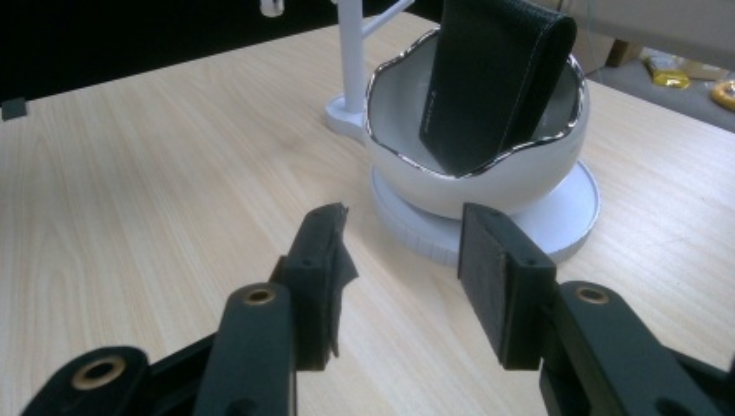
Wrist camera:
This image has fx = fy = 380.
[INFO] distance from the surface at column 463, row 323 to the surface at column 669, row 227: 171 mm.
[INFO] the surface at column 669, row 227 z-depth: 258 mm.
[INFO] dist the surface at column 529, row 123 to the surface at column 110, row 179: 318 mm.
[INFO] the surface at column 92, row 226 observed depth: 270 mm.
